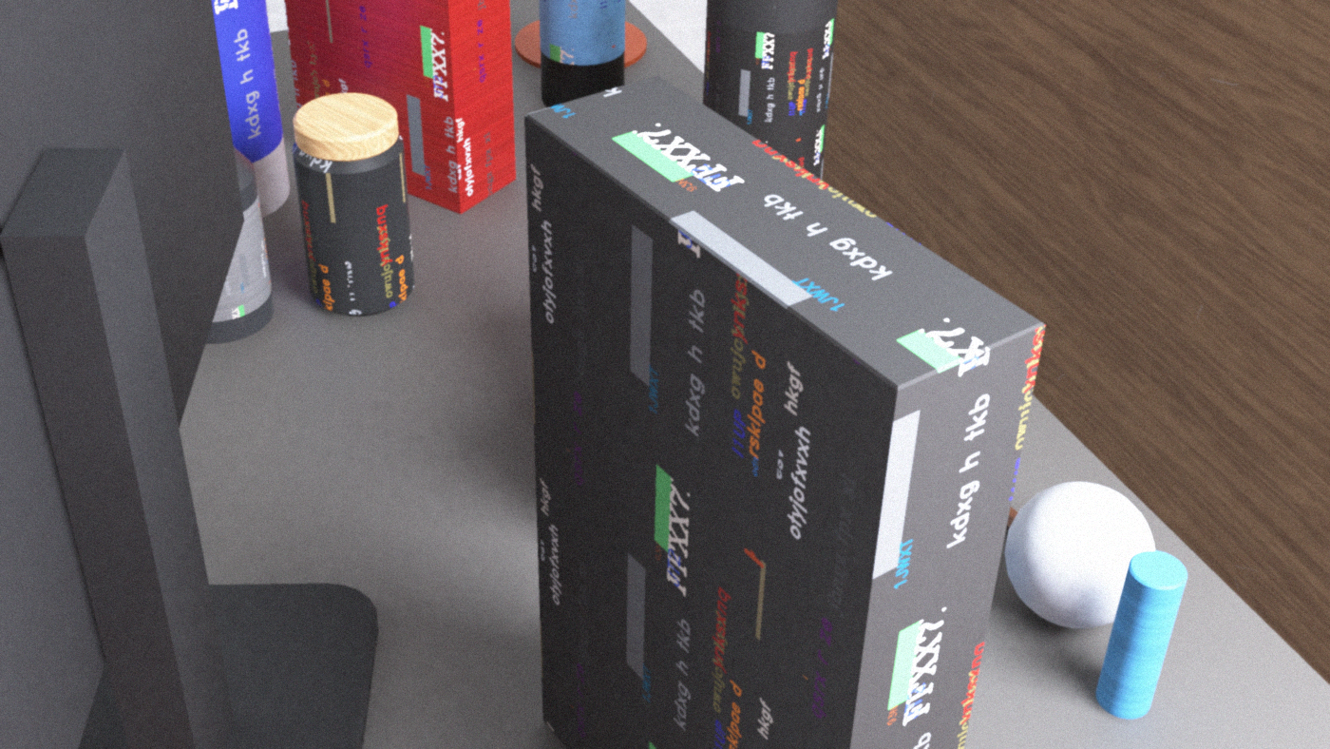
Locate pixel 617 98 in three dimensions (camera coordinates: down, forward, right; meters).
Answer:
(-0.092, 0.548, -0.016)

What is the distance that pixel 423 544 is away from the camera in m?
0.799

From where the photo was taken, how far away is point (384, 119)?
35.53 inches

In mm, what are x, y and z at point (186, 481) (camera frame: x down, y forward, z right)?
(40, 615, -179)

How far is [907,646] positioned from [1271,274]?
0.633m

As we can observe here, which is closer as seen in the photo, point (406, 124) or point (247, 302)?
point (247, 302)

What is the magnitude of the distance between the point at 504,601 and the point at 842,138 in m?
0.839

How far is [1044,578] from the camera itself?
729 mm

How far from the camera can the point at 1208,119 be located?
3.430ft

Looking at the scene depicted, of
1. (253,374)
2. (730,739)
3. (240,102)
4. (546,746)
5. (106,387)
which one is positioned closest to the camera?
(106,387)

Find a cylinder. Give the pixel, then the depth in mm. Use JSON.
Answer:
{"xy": [1140, 633], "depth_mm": 687}

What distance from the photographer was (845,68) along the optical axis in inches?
57.93

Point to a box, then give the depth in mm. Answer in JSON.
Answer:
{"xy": [755, 444], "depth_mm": 486}

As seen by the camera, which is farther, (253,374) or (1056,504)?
(253,374)

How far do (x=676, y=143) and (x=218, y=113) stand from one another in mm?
351

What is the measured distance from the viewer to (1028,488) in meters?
0.843

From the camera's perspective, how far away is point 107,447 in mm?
538

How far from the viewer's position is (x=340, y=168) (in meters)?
0.893

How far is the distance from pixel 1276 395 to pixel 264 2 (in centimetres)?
67.6
